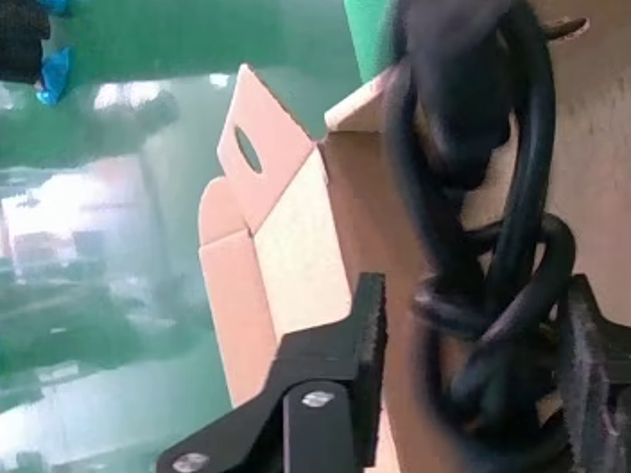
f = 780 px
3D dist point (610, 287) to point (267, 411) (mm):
156
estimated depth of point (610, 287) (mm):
239
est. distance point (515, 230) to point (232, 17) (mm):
1922
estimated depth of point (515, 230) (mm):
150
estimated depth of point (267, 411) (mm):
120
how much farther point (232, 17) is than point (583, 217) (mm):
1738
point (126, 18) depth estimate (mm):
2489
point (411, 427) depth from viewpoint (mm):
263
